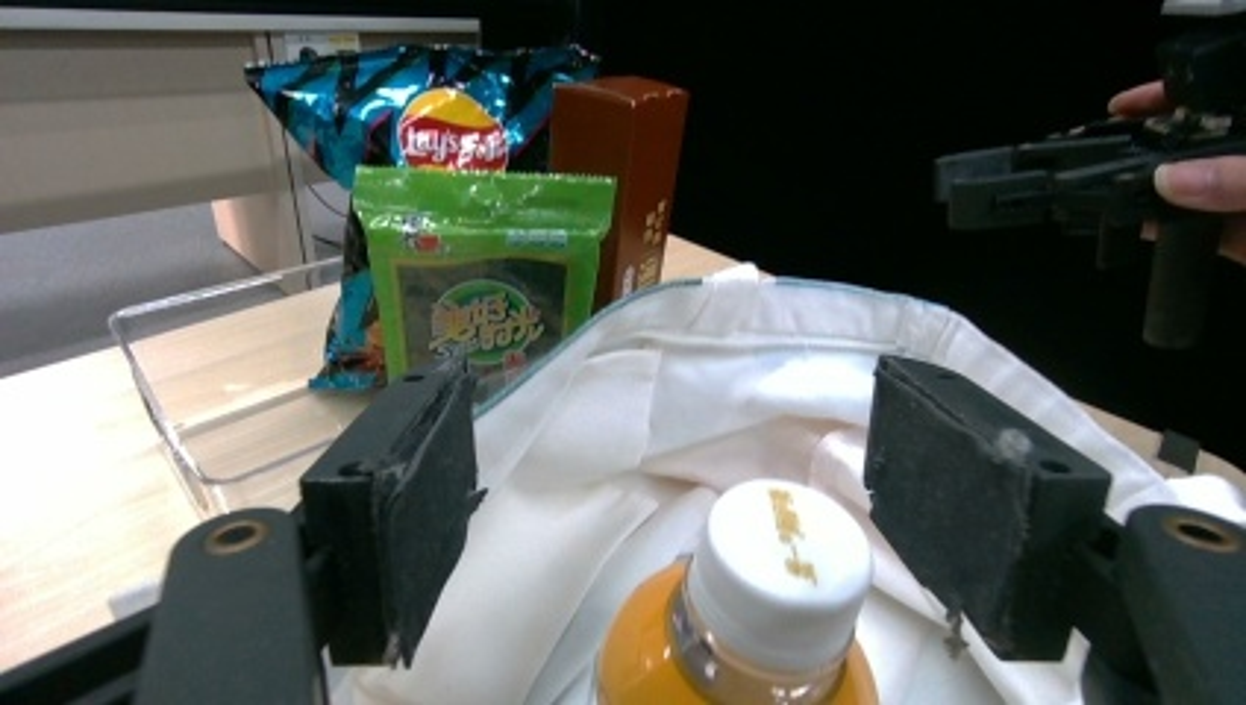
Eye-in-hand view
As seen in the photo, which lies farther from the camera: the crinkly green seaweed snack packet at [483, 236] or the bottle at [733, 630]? The crinkly green seaweed snack packet
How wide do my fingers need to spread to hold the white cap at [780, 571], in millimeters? 29 millimeters
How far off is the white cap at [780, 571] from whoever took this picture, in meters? 0.107 meters
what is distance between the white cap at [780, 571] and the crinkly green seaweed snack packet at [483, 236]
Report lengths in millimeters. 224 millimeters
